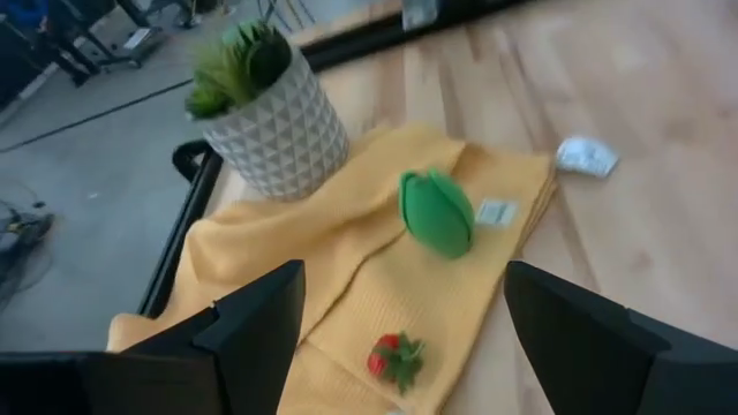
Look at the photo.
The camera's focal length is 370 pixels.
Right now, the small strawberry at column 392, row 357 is 0.165 meters from the gripper tips.
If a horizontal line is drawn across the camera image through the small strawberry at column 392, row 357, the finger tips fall above it.
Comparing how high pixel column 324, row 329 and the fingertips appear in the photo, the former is lower.
